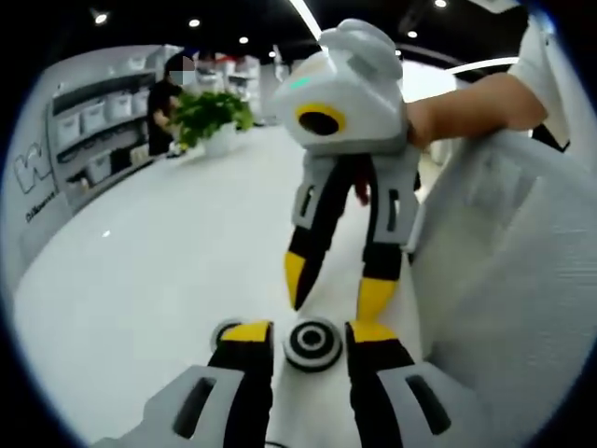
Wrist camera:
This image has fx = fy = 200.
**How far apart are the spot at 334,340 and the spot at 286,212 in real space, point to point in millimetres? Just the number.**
218

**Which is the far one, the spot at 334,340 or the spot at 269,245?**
spot at 269,245

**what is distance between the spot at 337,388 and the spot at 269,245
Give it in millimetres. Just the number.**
177

